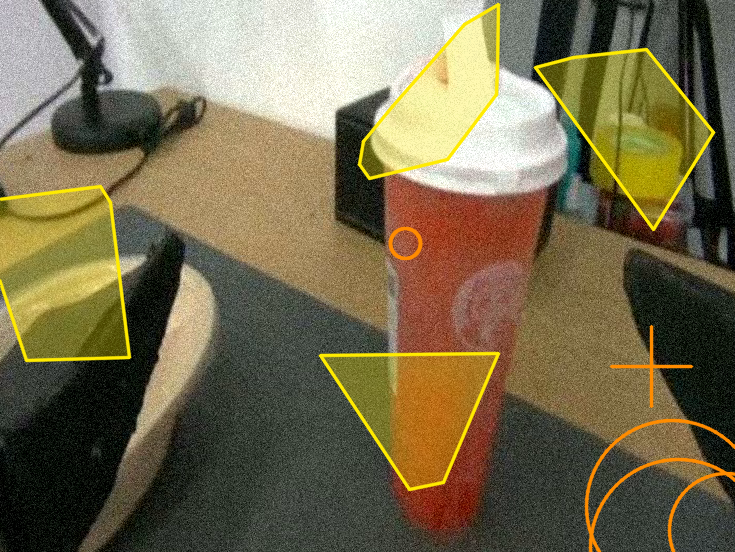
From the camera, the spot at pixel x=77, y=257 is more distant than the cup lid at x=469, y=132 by 0.283m.
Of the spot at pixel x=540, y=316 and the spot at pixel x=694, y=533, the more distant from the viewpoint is the spot at pixel x=540, y=316.
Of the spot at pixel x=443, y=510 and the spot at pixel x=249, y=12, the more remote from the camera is the spot at pixel x=249, y=12.
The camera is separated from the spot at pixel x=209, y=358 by 0.304m.
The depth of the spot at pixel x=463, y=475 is 0.276m.
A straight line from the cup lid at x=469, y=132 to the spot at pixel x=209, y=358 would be 0.187m long.
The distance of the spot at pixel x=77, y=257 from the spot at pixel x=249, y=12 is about 0.392m.
